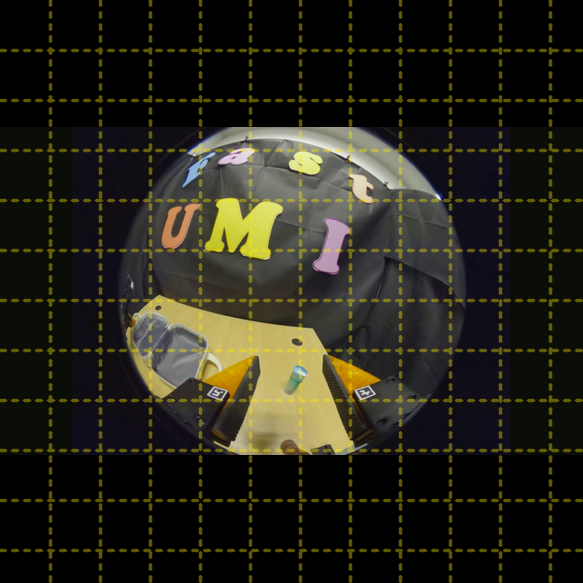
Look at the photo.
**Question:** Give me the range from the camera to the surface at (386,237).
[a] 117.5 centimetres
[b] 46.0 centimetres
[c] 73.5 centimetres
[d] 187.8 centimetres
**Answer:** c

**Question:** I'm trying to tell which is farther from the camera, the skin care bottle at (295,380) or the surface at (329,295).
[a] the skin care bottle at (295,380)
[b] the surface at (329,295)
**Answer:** b

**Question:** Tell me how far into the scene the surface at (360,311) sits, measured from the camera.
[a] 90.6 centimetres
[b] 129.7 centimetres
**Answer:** a

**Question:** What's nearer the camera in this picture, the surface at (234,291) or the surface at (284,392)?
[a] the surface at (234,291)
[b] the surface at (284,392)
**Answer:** b

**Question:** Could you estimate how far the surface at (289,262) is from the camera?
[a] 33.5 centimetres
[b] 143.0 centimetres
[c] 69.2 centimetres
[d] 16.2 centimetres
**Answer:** c

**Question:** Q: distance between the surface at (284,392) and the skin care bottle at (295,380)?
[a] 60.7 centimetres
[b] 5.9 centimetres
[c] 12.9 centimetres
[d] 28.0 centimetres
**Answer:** c

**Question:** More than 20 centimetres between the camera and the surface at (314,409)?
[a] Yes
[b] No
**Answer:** a

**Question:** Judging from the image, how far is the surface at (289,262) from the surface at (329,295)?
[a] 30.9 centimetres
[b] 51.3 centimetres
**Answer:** a

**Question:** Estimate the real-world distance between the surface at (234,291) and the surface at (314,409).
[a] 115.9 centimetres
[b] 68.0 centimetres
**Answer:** b

